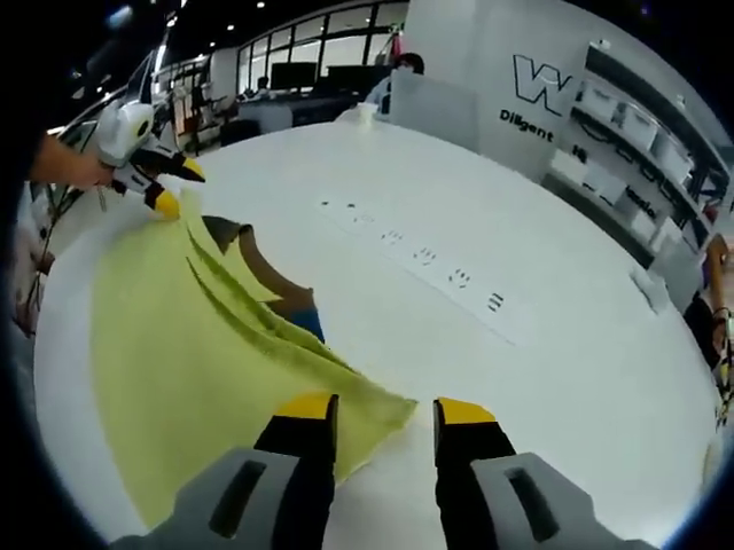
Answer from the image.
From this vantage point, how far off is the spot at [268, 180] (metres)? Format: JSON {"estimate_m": 0.33}
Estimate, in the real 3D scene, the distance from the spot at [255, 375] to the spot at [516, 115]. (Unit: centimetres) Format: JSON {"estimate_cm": 248}
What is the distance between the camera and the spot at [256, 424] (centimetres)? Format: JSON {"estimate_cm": 11}
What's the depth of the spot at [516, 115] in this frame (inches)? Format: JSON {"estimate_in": 59}
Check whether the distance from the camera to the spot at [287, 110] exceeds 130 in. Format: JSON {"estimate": false}
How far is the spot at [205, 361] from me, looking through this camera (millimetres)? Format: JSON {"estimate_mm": 128}
